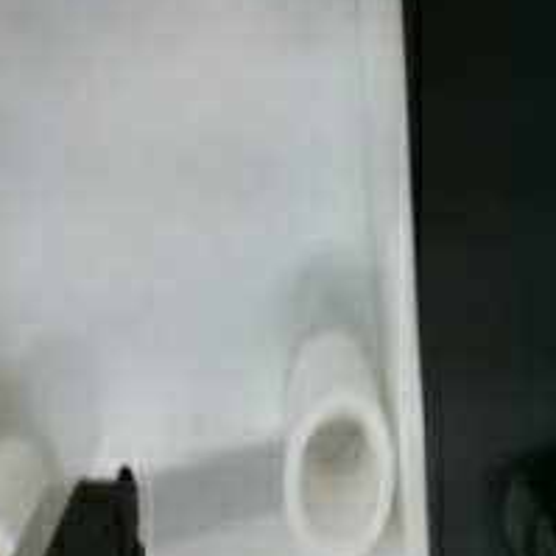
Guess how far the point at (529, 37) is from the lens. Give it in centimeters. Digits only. 13.9
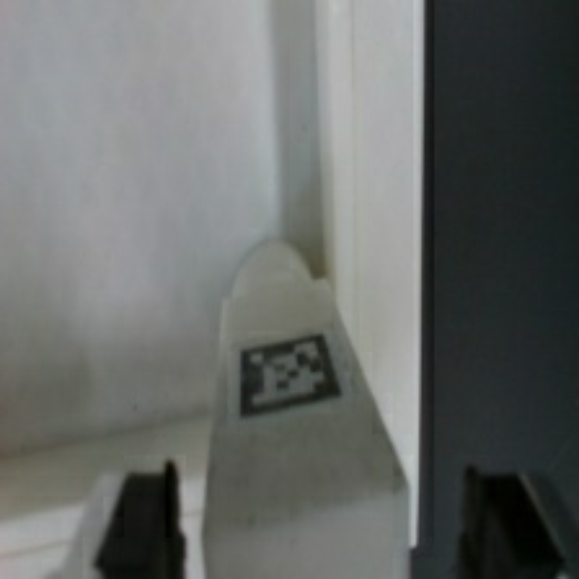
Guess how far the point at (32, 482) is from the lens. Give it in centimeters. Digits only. 13.7
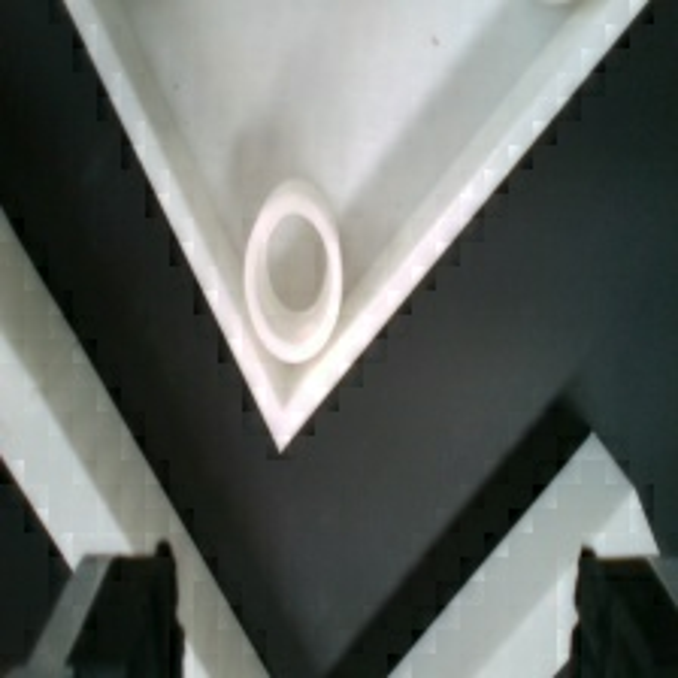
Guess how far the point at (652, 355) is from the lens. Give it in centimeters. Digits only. 19.6
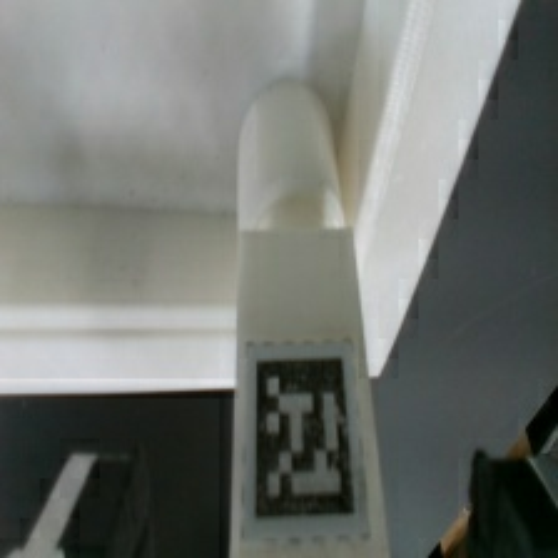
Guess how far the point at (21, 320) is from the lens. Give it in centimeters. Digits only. 12.7
